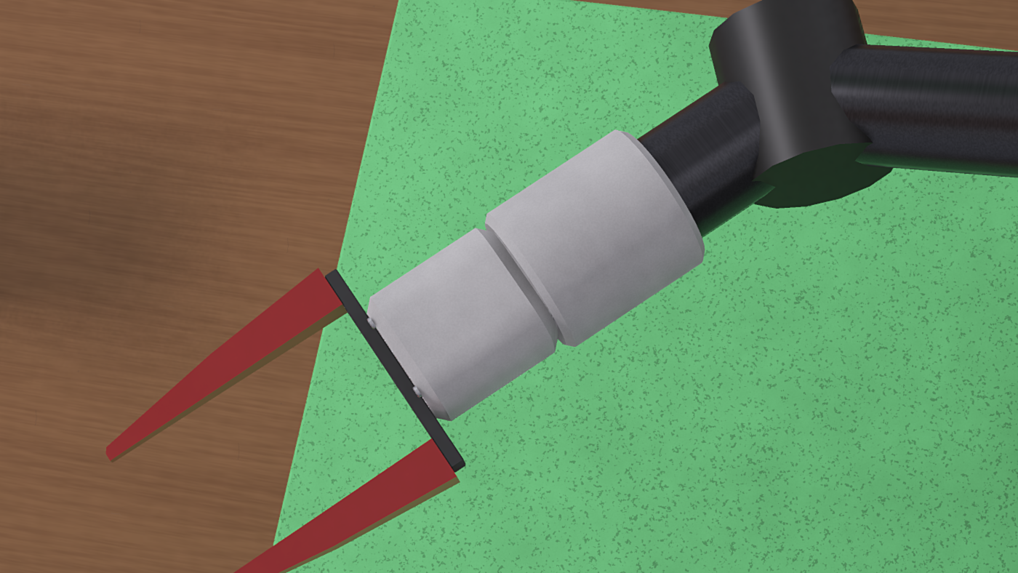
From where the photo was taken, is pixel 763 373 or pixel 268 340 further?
pixel 763 373

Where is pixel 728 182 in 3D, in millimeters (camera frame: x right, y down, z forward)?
(89, -42, 861)

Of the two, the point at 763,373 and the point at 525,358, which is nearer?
the point at 525,358

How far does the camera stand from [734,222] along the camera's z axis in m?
1.174

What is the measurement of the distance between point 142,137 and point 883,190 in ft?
4.119

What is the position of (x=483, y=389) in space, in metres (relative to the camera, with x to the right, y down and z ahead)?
(-0.010, 0.041, 0.858)

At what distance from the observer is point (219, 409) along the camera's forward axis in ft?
7.079

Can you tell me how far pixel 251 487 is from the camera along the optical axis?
2127 mm

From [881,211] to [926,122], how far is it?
33.2cm

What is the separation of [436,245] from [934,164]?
0.410 metres

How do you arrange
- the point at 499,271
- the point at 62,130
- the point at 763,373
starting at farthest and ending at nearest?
the point at 62,130, the point at 763,373, the point at 499,271

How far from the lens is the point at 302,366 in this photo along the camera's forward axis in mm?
2157

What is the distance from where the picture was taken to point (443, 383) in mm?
844

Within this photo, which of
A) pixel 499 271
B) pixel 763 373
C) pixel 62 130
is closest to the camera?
pixel 499 271

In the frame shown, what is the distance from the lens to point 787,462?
3.702 ft

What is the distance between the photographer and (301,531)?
2.795 ft

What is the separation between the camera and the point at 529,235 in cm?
84.7

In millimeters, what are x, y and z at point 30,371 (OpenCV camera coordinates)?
(-495, 88, 2203)

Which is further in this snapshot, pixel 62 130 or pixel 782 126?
pixel 62 130

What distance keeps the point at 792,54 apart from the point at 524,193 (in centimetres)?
12.2

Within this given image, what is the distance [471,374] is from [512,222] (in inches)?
2.48

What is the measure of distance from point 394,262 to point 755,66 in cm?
37.9

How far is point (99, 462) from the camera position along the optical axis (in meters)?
2.161
